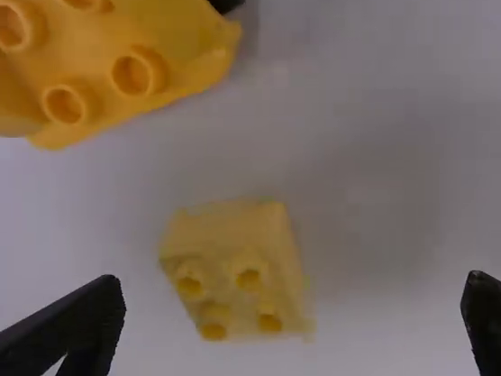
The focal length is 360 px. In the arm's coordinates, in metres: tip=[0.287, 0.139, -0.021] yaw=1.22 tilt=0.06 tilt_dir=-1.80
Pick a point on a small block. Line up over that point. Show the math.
Small block: pixel (236, 272)
Where the gripper would land: (292, 292)
Error right in the picture ≈ -0.014 m
Error up in the picture ≈ 0.009 m
Picture right, in the arm's axes = (cos(yaw), sin(yaw)) = (cos(1.22), sin(1.22)) = (0.344, 0.939)
Picture up, in the arm's axes = (-sin(yaw), cos(yaw)) = (-0.939, 0.344)
Move = error right × picture right + error up × picture up = -0.014 × (0.344, 0.939) + 0.009 × (-0.939, 0.344) = (-0.013, -0.010) m
Target = tip + move = (0.287, 0.139) + (-0.013, -0.010) = (0.274, 0.129) m
Length of the move = √((-0.013)² + (-0.010)²) = 0.016 m
Lined up before moving (within 0.02 m)? 0.016 < 0.02, so yes
